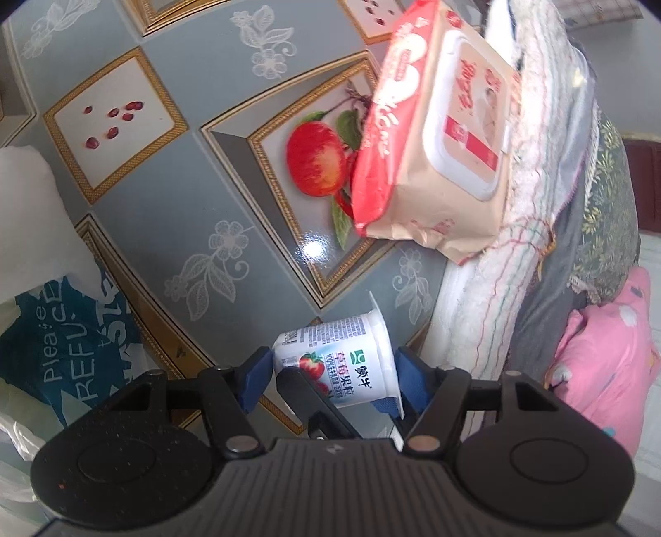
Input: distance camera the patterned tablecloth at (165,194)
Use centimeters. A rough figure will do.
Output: 14 cm
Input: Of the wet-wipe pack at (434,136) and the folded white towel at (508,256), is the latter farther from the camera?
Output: yep
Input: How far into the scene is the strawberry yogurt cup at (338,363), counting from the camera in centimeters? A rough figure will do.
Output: 14 cm
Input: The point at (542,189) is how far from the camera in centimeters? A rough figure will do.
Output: 19 cm
